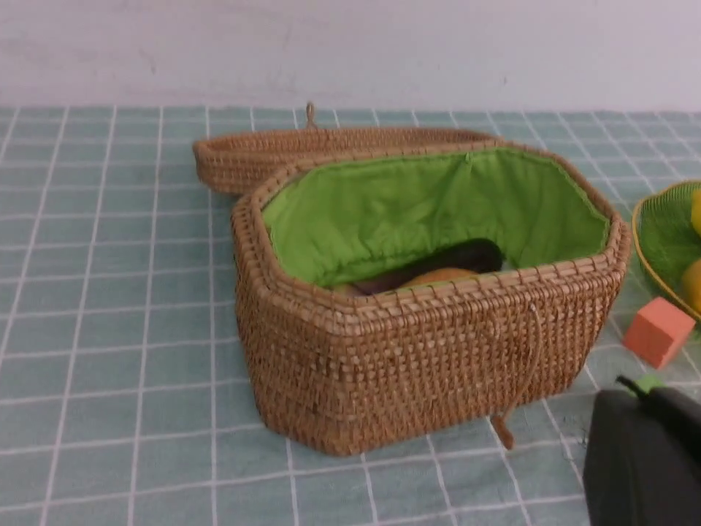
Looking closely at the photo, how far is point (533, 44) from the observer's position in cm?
75.7

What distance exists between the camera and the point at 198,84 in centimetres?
76.0

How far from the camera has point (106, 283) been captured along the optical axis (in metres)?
0.55

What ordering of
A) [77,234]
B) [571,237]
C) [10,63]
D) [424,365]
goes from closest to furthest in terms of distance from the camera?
[424,365] → [571,237] → [77,234] → [10,63]

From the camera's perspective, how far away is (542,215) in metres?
0.52

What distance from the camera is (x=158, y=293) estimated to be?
548 millimetres

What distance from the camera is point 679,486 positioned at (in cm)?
8.1

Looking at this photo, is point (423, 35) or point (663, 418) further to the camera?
point (423, 35)

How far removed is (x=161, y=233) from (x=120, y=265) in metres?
0.05

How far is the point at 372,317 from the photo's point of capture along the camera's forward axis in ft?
1.19

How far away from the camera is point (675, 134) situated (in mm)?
807

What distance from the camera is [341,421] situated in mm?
416

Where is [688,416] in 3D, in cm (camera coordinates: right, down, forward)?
(5.2, 2.3, 9.9)

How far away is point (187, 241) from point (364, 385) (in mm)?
270

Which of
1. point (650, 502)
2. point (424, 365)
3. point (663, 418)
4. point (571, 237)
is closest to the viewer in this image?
point (650, 502)

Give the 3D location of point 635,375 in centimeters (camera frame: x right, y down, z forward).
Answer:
(22.4, 8.8, 50.9)

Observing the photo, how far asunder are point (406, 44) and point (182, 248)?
0.35m

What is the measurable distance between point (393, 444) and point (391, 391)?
60 mm

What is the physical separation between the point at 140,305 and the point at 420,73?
1.382ft

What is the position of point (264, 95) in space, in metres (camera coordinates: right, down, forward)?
(-0.099, -0.195, 0.776)

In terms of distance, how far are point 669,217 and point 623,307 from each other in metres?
0.14

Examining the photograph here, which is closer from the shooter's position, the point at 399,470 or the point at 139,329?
the point at 399,470
